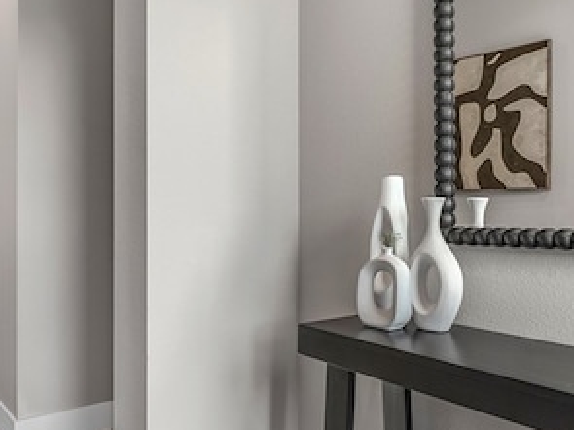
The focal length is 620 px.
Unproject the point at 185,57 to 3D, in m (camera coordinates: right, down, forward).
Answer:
(-0.26, -0.41, 1.64)

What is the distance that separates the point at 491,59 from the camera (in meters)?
1.32

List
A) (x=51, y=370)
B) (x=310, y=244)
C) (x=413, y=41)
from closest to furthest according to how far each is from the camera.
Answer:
(x=413, y=41)
(x=310, y=244)
(x=51, y=370)

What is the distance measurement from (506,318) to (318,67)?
35.7 inches

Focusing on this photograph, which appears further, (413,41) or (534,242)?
(413,41)

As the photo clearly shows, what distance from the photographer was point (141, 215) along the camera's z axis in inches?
62.4

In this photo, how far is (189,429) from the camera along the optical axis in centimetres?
161

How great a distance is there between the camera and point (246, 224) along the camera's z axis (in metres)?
1.75

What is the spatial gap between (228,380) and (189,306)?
0.83ft

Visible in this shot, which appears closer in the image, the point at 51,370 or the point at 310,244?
the point at 310,244

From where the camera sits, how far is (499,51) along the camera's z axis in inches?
51.7

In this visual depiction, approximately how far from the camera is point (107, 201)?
299 cm

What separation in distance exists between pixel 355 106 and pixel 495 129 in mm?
464

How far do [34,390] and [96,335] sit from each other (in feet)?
1.23

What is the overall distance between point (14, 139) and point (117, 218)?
1.27 meters

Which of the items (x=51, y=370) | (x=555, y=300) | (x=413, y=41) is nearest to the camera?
(x=555, y=300)

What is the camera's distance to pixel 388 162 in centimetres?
158

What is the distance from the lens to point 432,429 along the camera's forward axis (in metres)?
1.45

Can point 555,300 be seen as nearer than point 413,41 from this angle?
Yes

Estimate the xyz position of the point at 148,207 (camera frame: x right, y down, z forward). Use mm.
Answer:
(-351, -16, 1561)

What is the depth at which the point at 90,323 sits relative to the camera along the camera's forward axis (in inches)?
114

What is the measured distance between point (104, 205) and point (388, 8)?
1846 mm

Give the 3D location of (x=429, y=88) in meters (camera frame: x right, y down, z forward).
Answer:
(0.33, -0.29, 1.48)
